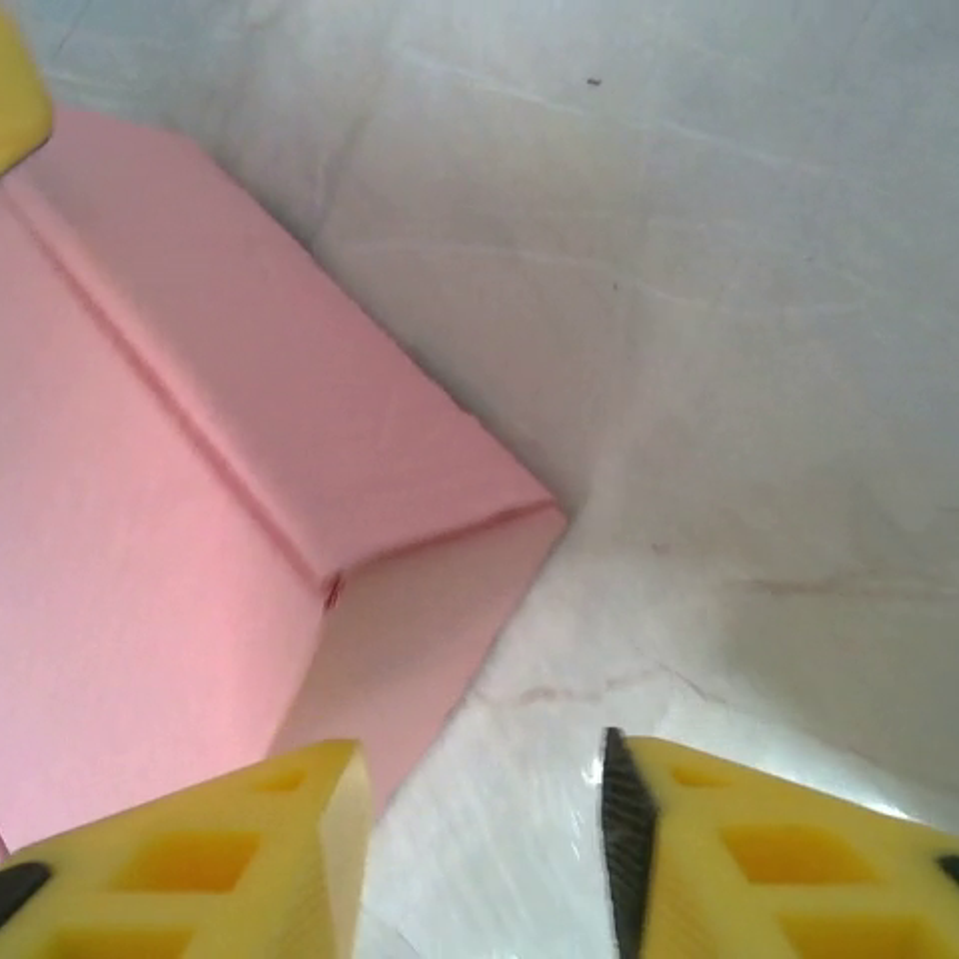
From the wrist camera's point of view, how high or low is the box at (x=144, y=520) relative to the gripper's aim? (Unit: millimeters)
=> 24 millimetres up relative to the gripper axis.
Right or left: which way to slide the gripper toward the box at (x=144, y=520)?
=> The answer is left.
How far does the arm still need to advance before the fingertips are even with the box at (x=144, y=520)? (Unit: millimeters)
=> About 19 millimetres, forward only.
